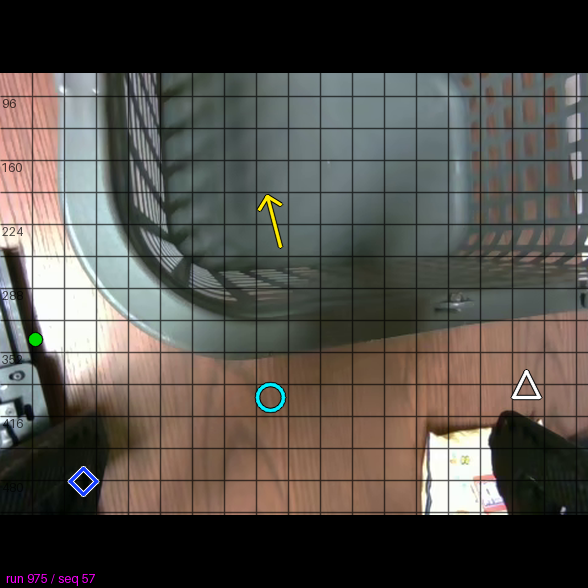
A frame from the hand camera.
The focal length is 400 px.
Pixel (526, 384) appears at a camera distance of 23.0 in.
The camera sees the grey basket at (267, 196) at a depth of 16.4 in.
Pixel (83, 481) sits 3.4 in from the camera.
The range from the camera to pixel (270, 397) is 18.2 in.
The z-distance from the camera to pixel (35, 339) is 15.2 in.
